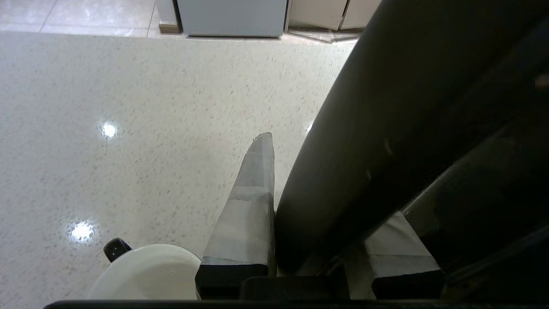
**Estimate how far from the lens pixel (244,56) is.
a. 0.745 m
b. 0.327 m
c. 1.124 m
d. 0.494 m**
d

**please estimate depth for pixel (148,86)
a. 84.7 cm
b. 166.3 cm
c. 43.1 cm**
c

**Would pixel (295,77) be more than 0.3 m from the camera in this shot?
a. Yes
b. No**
a

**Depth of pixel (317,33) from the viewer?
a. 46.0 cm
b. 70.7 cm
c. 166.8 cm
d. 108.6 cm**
c

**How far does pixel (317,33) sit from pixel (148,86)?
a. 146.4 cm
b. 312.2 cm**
a

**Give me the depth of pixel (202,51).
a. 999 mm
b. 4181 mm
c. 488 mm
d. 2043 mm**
c

